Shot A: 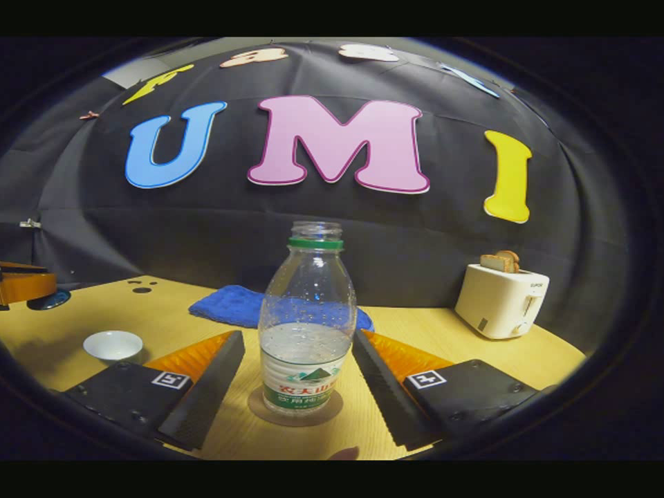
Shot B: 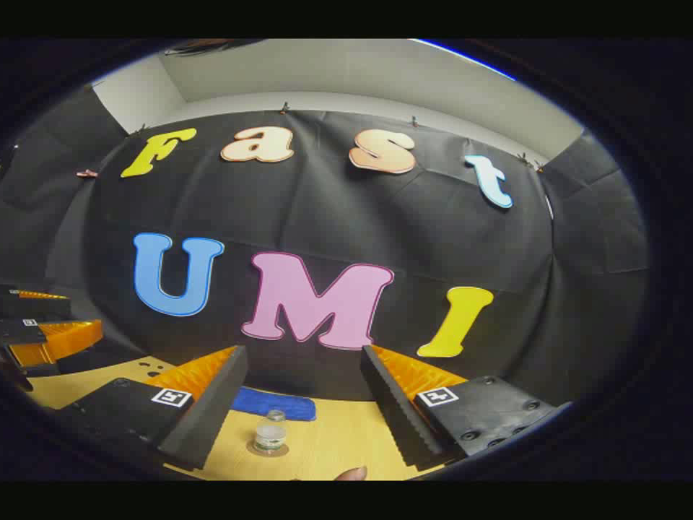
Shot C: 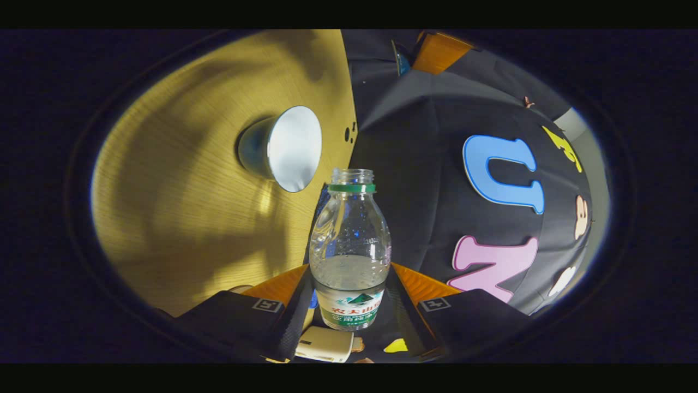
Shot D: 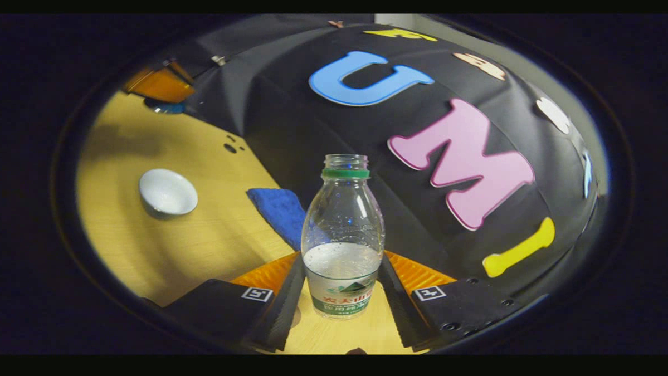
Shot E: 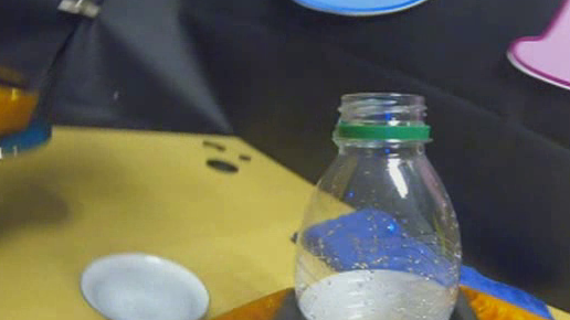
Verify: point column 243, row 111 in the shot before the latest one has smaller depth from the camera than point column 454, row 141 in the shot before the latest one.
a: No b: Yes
a
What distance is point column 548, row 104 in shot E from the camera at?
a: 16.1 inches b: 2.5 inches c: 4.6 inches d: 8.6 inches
a
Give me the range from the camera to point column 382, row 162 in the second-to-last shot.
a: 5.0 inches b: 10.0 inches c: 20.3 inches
c
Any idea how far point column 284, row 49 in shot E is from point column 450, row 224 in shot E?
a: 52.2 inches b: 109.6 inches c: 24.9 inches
c
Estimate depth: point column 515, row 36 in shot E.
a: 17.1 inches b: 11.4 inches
a
